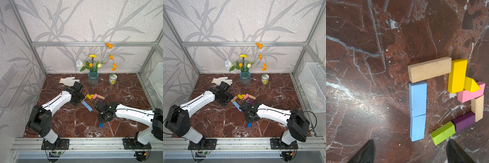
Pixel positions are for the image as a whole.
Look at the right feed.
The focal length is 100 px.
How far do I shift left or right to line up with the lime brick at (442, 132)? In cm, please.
right 7.5 cm
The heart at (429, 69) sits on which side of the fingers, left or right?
right
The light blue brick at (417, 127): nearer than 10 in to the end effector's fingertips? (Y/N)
Y
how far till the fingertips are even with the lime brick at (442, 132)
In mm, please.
about 107 mm
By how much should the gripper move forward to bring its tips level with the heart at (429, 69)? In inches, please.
about 3.8 in
